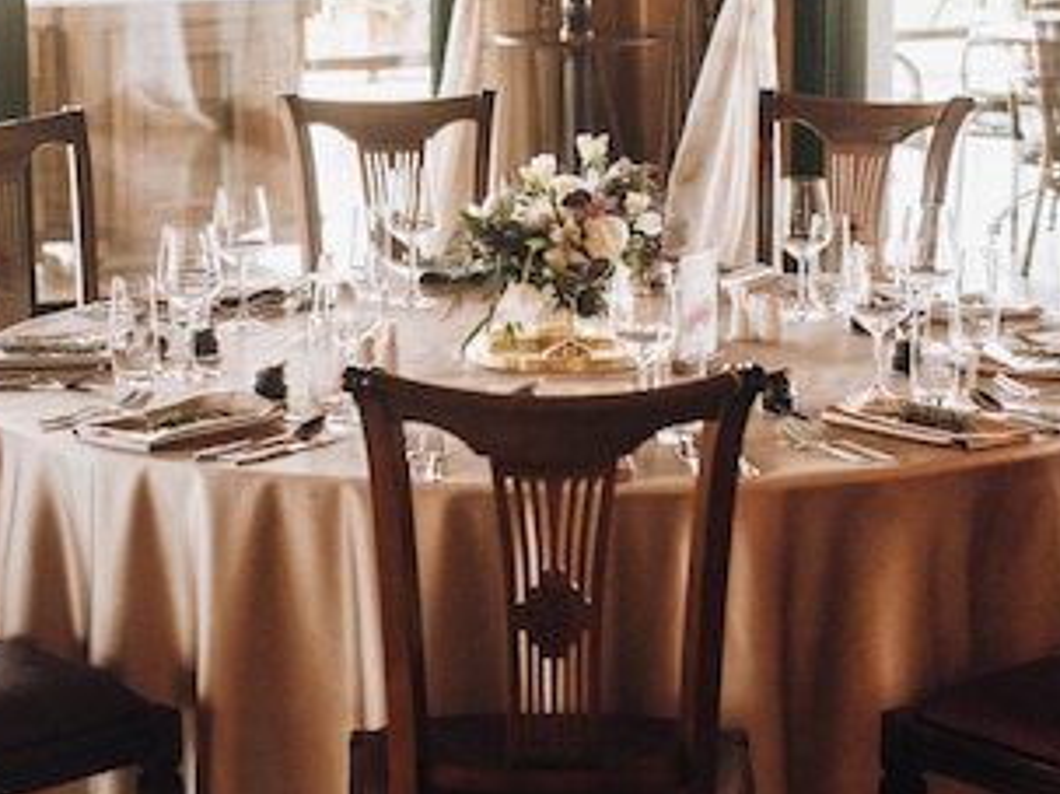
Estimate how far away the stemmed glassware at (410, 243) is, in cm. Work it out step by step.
Edges: (400, 158), (414, 310)
Actual span ≈ 23.9 cm
Span in pixels = sqrt((414 - 400)^2 + (310 - 158)^2) = 153 px
Focal length ≈ 2720 px
Depth = focal length * actual span / span in pixels = 2720 * 23.9 / 153 = 424.9 cm
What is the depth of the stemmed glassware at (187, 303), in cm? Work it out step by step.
Edges: (184, 229), (184, 381)
Actual span ≈ 22.2 cm
Span in pixels = 381 - 229 = 152 px
Depth = focal length * actual span / span in pixels = 2720 * 22.2 / 152 = 397.3 cm
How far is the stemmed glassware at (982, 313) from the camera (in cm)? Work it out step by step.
Edges: (987, 242), (967, 386)
Actual span ≈ 21.4 cm
Span in pixels = sqrt((987 - 967)^2 + (386 - 242)^2) = 145 px
Depth = focal length * actual span / span in pixels = 2720 * 21.4 / 145 = 401.4 cm
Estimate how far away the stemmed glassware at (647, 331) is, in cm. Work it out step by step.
Edges: (634, 272), (643, 386)
Actual span ≈ 16.1 cm
Span in pixels = sqrt((643 - 634)^2 + (386 - 272)^2) = 114 px
Depth = focal length * actual span / span in pixels = 2720 * 16.1 / 114 = 384.1 cm
